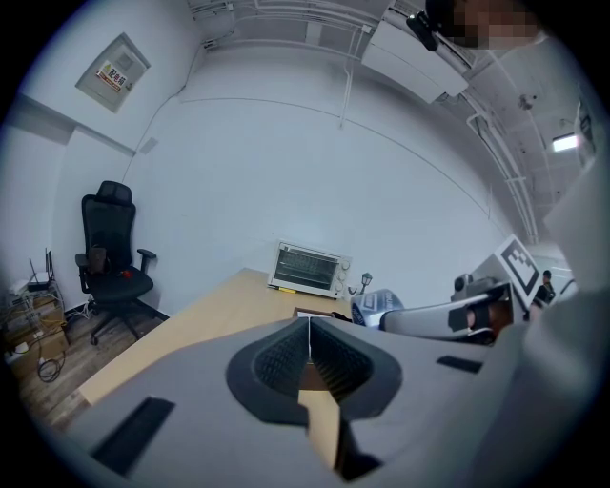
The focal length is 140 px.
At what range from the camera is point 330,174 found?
0.981 m

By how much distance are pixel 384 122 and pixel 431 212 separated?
95.1 cm

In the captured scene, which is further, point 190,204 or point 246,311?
point 190,204

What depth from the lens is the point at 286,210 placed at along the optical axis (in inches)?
38.07

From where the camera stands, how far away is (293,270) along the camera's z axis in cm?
75.5

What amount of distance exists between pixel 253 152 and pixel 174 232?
86.2 cm

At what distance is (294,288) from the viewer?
29.70 inches

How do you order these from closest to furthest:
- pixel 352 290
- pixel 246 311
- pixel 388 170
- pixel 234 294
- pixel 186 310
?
pixel 186 310, pixel 246 311, pixel 234 294, pixel 352 290, pixel 388 170

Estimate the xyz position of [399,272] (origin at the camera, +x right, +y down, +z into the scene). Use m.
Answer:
(0.786, 0.239, 1.072)

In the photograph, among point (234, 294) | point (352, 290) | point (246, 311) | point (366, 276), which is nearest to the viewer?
point (246, 311)

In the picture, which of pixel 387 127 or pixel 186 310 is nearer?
pixel 186 310

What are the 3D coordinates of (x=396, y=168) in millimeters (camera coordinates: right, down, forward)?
(779, -650, 1030)

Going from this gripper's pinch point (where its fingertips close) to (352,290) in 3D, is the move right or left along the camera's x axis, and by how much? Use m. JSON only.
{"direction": "right", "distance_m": 0.265}

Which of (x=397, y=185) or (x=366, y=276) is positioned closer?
(x=366, y=276)

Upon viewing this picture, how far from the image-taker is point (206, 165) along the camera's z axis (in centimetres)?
89.2

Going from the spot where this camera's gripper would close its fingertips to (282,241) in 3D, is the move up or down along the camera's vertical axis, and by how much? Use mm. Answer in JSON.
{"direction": "up", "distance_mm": 64}

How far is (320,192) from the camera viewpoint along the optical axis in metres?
0.981

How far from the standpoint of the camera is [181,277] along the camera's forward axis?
35.99 inches

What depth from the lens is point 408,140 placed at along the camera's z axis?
103.4 cm

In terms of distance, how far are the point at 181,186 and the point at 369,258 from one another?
62.14 inches

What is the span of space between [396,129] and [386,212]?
2.869ft

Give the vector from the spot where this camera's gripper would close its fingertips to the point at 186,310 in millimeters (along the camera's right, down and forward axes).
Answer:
(-389, 158, 244)

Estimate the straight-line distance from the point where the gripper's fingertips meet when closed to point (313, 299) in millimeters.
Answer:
678

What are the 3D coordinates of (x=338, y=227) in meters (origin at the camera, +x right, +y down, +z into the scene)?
(0.233, -0.118, 1.006)

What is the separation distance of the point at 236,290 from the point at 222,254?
45.2 centimetres

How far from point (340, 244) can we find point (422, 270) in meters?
0.857

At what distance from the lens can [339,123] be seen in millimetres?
971
